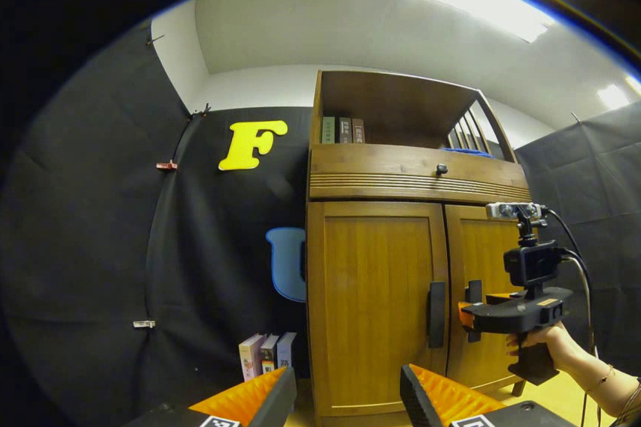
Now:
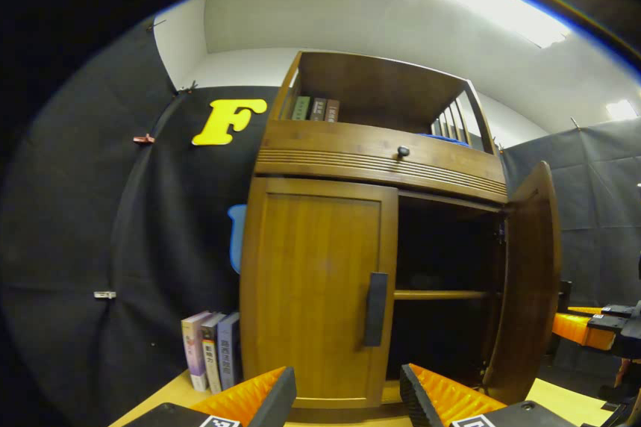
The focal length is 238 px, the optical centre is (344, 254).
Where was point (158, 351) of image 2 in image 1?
[203, 375]
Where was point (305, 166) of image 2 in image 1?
[357, 188]
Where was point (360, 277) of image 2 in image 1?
[418, 288]
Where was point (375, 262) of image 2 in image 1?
[430, 273]
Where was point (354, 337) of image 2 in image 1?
[417, 344]
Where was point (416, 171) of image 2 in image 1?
[453, 186]
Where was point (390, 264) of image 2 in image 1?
[443, 275]
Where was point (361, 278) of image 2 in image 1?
[420, 289]
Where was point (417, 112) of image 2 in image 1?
[435, 124]
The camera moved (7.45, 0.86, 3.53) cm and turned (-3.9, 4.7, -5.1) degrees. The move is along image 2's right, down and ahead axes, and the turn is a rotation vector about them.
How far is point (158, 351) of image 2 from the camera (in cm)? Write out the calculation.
Match in image 1: (203, 375)
Lens distortion: too large to triangulate
Depth by eye ≈ 65.1 cm
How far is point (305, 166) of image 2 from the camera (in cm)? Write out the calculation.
Match in image 1: (357, 188)
Lens distortion: too large to triangulate
Depth by eye ≈ 41.0 cm
